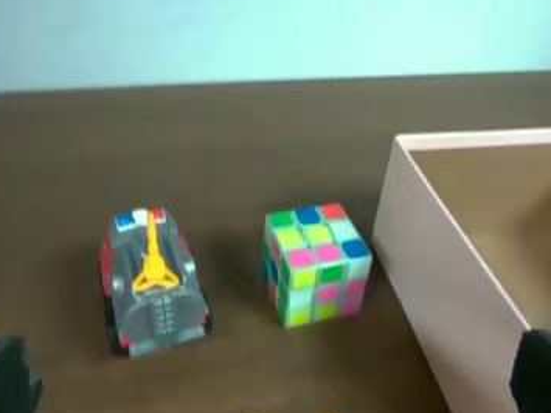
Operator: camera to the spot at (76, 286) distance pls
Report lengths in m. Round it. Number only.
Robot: 0.36
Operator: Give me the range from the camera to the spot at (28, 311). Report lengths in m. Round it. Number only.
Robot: 0.34
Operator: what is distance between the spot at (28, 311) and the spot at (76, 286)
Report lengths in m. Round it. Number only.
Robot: 0.03
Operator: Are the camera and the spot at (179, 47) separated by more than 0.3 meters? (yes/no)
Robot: yes
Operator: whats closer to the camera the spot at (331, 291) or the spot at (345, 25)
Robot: spot at (331, 291)
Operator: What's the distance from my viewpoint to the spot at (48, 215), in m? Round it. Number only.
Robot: 0.42
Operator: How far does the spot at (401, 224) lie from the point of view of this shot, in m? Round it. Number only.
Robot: 0.35
